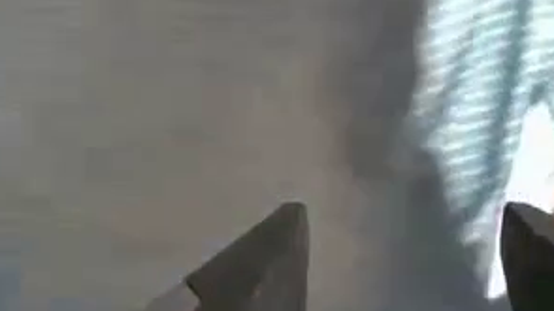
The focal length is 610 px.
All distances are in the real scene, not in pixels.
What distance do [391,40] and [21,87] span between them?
0.530 ft

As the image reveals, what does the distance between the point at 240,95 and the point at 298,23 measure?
0.04 m

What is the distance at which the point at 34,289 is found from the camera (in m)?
0.25

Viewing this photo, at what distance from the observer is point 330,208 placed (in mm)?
286

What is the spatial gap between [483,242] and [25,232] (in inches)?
8.28

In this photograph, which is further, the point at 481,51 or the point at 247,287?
the point at 481,51

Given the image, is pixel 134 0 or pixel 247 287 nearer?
pixel 247 287

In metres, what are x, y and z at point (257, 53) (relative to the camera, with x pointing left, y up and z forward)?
(0.008, 0.045, 0.274)

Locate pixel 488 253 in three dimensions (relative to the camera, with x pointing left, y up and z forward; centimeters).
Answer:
(-11.0, -5.1, 30.6)

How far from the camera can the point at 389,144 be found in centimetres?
29.3

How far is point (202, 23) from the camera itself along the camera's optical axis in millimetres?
267

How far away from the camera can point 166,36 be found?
263 millimetres

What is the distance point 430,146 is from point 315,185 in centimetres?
6.3

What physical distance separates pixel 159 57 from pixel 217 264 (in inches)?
7.62

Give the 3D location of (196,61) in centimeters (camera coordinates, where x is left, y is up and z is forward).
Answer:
(3.3, 4.1, 26.7)

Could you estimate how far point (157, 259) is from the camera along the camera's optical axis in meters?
0.27

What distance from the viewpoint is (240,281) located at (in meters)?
0.07

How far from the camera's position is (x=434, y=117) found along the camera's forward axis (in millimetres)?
299

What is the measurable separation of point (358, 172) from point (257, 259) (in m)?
0.21

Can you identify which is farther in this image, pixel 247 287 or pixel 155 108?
pixel 155 108

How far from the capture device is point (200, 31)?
0.27 metres
